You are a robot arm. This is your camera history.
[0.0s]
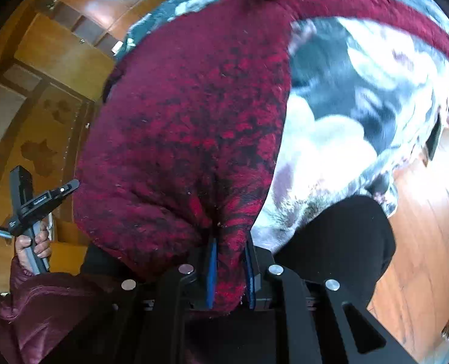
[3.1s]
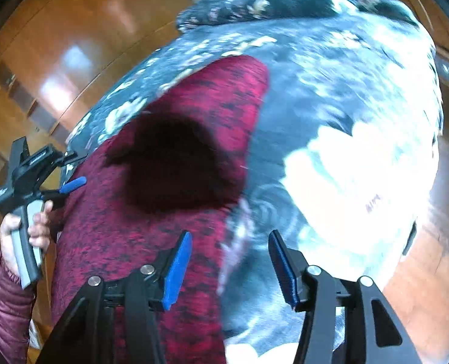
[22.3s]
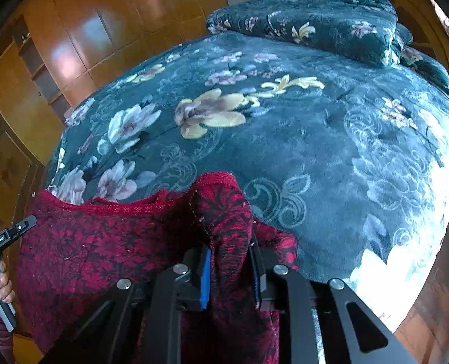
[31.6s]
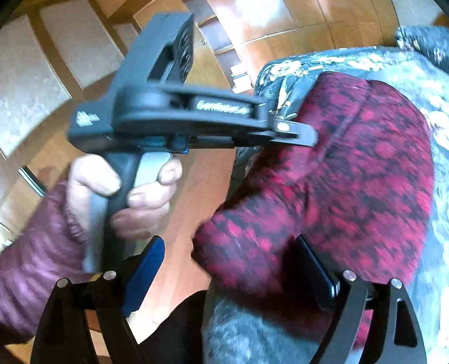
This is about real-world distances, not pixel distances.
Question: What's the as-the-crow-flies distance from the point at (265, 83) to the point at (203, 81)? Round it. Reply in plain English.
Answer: Approximately 216 centimeters.

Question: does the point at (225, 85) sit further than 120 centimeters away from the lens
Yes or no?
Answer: Yes.

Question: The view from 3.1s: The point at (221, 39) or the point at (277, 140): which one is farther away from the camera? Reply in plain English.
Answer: It's the point at (221, 39).

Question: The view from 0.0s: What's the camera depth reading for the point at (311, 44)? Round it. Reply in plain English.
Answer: Approximately 15 centimeters.

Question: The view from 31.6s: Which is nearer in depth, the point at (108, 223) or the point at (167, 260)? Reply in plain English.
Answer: The closer one is the point at (108, 223).

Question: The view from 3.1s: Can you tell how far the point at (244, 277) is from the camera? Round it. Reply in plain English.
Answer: Estimated at 13 centimeters.

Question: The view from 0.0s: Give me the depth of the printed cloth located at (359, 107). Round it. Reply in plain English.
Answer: The printed cloth located at (359, 107) sits about 15 centimeters away.

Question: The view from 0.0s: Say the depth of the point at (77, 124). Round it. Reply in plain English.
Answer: Estimated at 184 centimeters.

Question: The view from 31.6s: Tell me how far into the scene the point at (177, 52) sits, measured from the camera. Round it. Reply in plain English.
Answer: 10 centimeters from the camera.

